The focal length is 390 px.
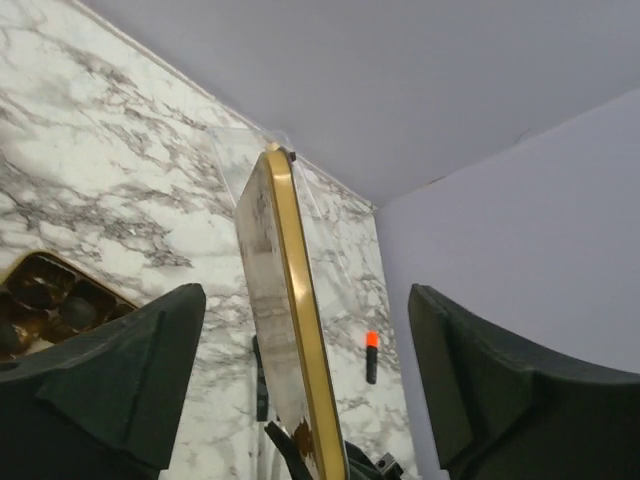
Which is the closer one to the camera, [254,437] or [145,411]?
[145,411]

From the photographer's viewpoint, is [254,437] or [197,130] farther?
[197,130]

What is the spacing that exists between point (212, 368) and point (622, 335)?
2.303 ft

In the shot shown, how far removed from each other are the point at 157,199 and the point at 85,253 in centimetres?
13.0

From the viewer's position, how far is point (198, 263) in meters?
0.547

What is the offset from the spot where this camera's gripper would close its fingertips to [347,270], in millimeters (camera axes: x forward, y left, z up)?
(715, -60, -37)

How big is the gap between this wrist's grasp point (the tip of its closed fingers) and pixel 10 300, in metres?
0.307

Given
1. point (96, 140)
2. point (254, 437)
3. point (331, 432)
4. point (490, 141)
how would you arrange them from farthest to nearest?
point (490, 141)
point (254, 437)
point (96, 140)
point (331, 432)

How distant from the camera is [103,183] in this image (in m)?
0.475

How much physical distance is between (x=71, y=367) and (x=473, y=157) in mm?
1003

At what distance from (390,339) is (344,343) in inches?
7.50

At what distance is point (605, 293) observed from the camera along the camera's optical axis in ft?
2.377

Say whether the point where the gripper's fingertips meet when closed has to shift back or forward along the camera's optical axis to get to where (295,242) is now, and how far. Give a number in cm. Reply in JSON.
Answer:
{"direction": "forward", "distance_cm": 4.7}

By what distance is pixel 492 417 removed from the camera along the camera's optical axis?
0.079 metres

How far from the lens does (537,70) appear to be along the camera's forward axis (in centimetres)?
73.3

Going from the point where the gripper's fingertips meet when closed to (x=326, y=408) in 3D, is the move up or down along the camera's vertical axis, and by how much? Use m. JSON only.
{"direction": "down", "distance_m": 0.060}

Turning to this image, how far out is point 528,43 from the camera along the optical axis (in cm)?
67.9

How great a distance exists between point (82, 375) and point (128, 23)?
2.180 feet

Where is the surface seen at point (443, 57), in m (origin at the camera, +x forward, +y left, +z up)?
(0.689, -0.213, 0.332)

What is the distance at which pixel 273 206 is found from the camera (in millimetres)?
196

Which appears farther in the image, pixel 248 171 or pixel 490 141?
pixel 490 141

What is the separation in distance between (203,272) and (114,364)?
18.94 inches

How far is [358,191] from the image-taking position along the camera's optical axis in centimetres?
104.0

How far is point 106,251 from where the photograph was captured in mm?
448

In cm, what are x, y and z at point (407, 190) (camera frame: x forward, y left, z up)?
(106.1, -22.8, 14.7)

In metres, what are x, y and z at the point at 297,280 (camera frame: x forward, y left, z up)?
(0.193, 0.013, -0.017)

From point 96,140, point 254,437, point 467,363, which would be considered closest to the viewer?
point 467,363
